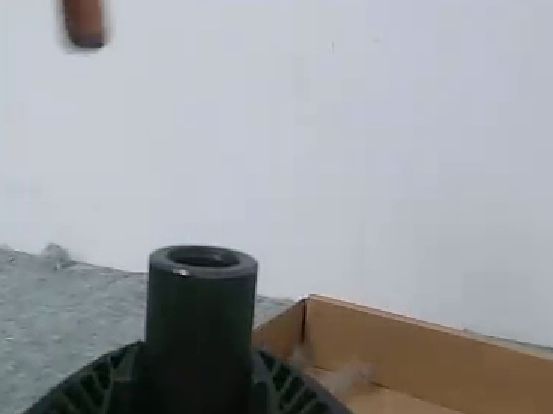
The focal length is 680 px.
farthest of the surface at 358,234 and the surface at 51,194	the surface at 51,194
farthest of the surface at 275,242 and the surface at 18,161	the surface at 18,161
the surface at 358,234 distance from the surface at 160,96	194 millimetres
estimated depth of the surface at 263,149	519 millimetres
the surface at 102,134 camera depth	576 millimetres
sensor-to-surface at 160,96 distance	544 millimetres
